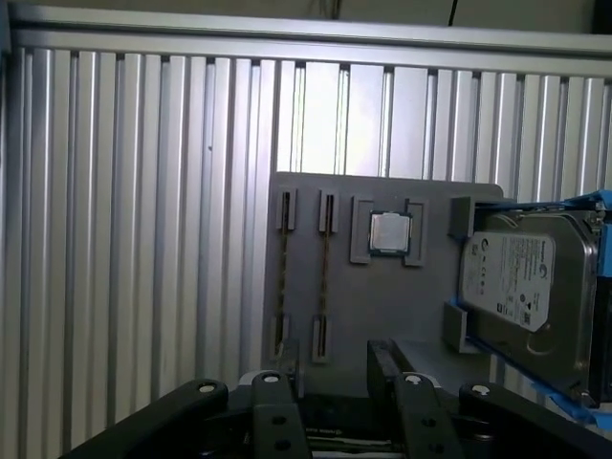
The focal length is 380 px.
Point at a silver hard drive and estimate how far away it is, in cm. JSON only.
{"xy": [522, 276], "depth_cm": 24.1}
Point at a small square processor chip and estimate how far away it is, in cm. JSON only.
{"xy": [387, 233], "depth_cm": 32.1}
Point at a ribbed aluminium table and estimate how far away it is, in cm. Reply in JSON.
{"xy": [144, 239], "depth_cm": 33.8}
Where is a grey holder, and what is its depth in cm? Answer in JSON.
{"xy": [382, 307], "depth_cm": 33.5}
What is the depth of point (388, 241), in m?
0.321
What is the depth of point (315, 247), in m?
0.331
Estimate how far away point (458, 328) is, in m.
0.306
